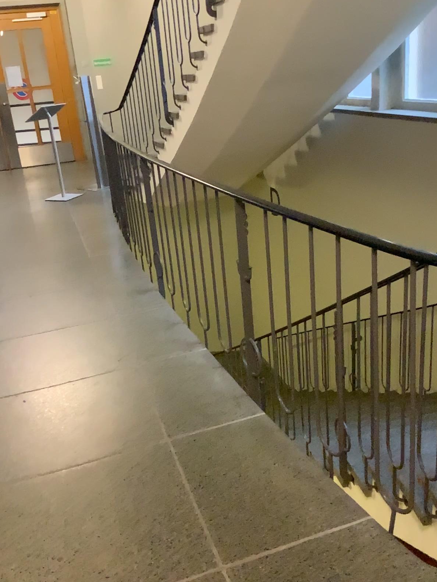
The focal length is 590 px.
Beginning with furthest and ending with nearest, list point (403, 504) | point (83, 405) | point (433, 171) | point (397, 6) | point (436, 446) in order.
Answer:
point (433, 171)
point (397, 6)
point (83, 405)
point (403, 504)
point (436, 446)

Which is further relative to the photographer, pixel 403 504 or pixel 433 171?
pixel 433 171

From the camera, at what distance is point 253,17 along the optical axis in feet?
12.1

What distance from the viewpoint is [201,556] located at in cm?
178

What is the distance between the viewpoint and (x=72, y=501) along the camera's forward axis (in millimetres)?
2055

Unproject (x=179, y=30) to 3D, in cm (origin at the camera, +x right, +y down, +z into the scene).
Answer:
(-32, -214, 474)

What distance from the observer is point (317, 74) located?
445 centimetres

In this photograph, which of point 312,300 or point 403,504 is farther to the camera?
point 403,504

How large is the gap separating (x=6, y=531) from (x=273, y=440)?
985mm

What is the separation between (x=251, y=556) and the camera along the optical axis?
1759mm

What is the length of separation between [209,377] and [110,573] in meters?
1.15

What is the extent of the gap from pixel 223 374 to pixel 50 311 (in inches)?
57.0

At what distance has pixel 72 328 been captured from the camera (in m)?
3.45

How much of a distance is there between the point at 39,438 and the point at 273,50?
2.96 meters

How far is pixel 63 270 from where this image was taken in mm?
4455

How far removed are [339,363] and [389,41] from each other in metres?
3.02

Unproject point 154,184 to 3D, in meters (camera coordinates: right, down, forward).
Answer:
(-0.37, -0.61, 3.35)

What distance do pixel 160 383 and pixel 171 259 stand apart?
0.84m

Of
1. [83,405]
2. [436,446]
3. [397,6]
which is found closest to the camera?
[436,446]

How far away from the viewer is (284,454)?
218 centimetres

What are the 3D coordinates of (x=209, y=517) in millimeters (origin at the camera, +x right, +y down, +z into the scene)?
(-27, 738, 1927)

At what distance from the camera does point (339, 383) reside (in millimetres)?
2347
